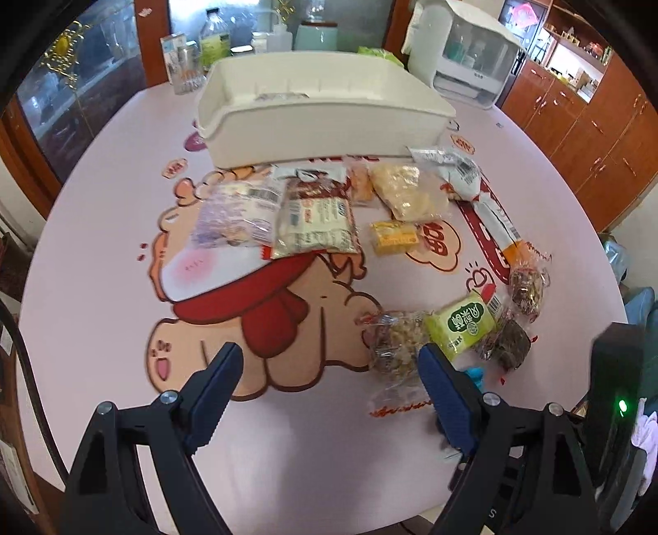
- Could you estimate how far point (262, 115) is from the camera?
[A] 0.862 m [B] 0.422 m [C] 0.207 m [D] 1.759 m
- C
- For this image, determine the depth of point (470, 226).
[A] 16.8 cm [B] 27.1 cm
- B
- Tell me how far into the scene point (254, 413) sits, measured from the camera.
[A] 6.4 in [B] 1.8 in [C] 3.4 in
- A
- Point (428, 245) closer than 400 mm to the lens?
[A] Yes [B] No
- A
